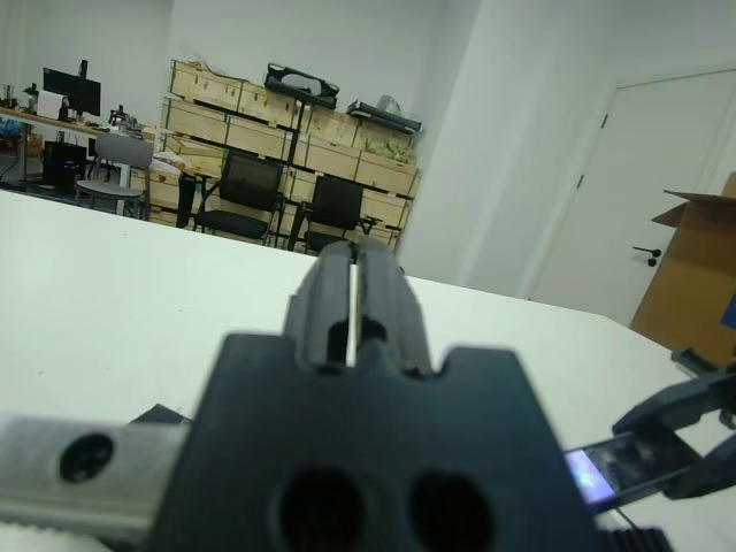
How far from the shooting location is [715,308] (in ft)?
4.778

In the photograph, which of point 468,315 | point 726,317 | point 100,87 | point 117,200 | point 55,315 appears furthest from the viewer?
point 100,87

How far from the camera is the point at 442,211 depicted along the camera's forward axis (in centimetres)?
271.1

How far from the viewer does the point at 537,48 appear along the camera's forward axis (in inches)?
96.32

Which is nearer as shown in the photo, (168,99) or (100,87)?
(168,99)

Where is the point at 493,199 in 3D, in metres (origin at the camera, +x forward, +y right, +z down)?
(2.708, 1.166, -0.624)

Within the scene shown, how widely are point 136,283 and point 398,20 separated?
11.232ft

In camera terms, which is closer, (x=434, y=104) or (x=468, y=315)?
(x=468, y=315)

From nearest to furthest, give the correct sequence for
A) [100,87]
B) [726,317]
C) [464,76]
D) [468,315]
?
[468,315]
[726,317]
[464,76]
[100,87]

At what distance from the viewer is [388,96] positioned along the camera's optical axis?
113.22 inches

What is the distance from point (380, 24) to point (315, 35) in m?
0.559

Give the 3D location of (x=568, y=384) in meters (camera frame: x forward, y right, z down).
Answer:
(0.406, 0.265, 0.129)

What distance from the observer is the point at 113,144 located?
215.7cm

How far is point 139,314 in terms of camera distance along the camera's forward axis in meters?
0.305

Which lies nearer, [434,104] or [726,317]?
[726,317]

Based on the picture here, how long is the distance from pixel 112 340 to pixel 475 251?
2.838m

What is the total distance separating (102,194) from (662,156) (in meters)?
3.284

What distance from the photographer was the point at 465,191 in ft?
8.804

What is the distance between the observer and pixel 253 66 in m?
2.849

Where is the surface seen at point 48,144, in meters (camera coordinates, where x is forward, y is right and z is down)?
(2.929, -2.625, -1.172)

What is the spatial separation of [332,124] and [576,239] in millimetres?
2020

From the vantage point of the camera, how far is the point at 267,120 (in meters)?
2.608

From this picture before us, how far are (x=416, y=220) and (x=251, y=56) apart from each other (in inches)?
76.54
